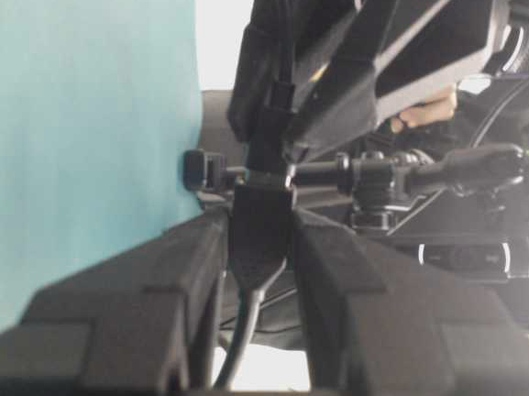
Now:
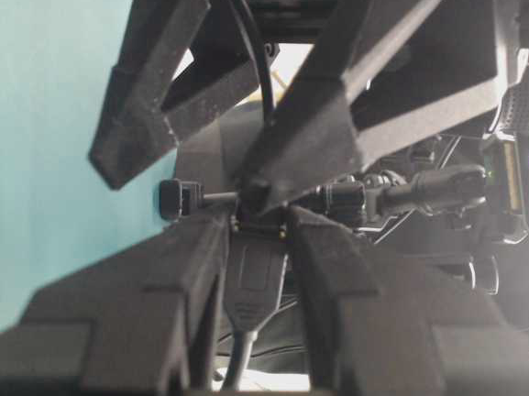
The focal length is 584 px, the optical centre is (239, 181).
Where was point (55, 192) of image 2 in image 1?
[81, 154]
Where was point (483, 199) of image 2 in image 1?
[519, 179]
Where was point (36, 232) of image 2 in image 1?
[61, 193]
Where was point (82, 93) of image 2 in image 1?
[111, 53]
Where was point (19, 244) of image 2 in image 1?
[44, 204]
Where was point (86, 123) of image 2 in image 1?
[114, 85]
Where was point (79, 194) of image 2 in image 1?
[105, 158]
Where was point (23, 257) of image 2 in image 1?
[48, 218]
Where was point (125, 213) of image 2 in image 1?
[149, 181]
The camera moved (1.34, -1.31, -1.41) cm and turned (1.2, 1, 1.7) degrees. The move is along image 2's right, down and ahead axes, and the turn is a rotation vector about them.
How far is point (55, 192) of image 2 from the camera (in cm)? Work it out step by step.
Same point in image 1: (81, 154)
Lens distortion: small
With the camera's turn undone = (81, 154) rotated by (-1.2, -1, -1.7) degrees = (70, 171)
Parallax in y = 171 − 192 = -21 px
Pixels from centre = 171 − 181 = -10 px
Depth = (focal length × move down − pixels from centre × move ahead) ÷ parallax = (584 × (-1.31) − (-10) × (-1.41)) ÷ (-21) = (-765.04 − 14.1) ÷ (-21) = -779.14 ÷ (-21) = 37.1 cm
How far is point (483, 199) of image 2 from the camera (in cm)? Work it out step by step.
Same point in image 1: (519, 179)
Lens distortion: small
With the camera's turn undone = (519, 179) rotated by (-1.2, -1, -1.7) degrees = (507, 183)
Parallax in x = 507 − 483 = 24 px
Pixels from centre = 507 − 239 = 268 px
Depth = (focal length × move right − pixels from centre × move ahead) ÷ parallax = (584 × 1.34 − 268 × (-1.41)) ÷ 24 = (782.56 − (-377.88)) ÷ 24 = 1160.44 ÷ 24 = 48.4 cm
